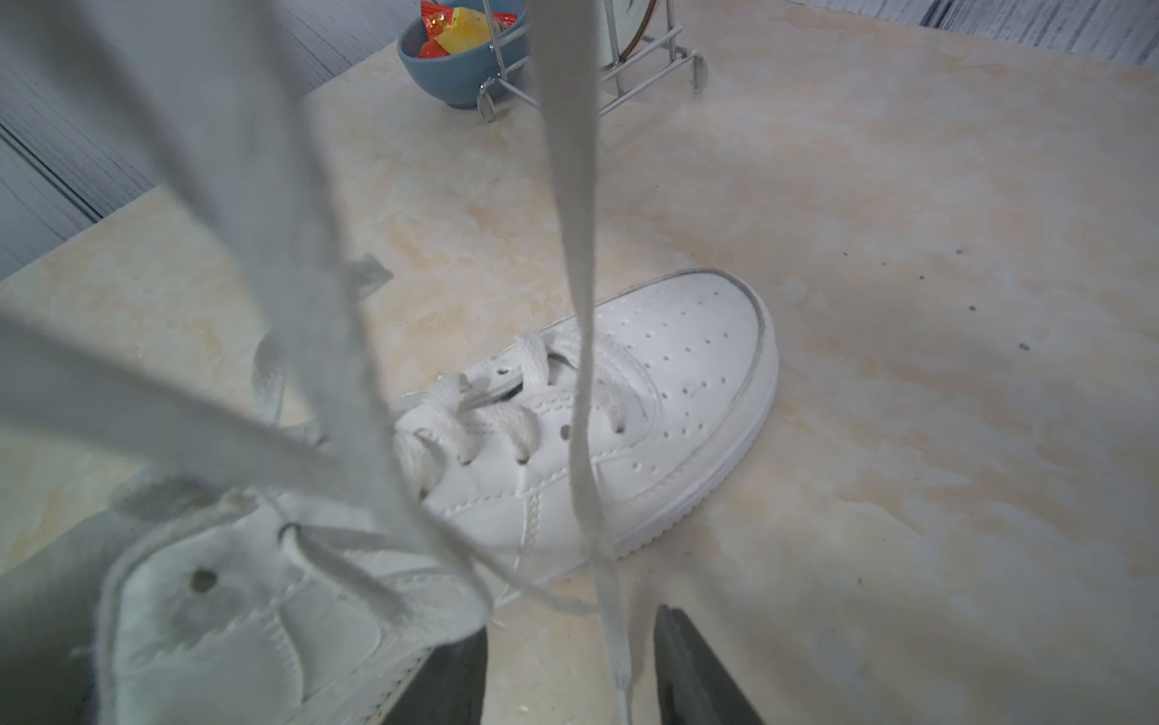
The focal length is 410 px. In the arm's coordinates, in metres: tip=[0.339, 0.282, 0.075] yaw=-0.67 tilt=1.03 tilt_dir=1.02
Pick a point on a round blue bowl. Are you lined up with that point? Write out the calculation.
Round blue bowl: at (456, 78)
Going straight down, the gripper lands at: (604, 632)
Offset right in the picture: about -0.100 m
Offset up in the picture: about 0.351 m
Picture right, in the arm's axes = (cos(yaw), sin(yaw)) = (cos(-0.67), sin(-0.67)) = (0.784, -0.621)
Picture up, in the arm's axes = (-sin(yaw), cos(yaw)) = (0.621, 0.784)
Move = offset right * picture right + offset up * picture up = -0.100 * (0.784, -0.621) + 0.351 * (0.621, 0.784) = (0.140, 0.337) m
Target = tip + move = (0.339, 0.282) + (0.140, 0.337) = (0.479, 0.619) m
Length of the move = sqrt(0.140^2 + 0.337^2) = 0.365 m
Lined up (within 0.02 m)? 0.365 >= 0.02, so no
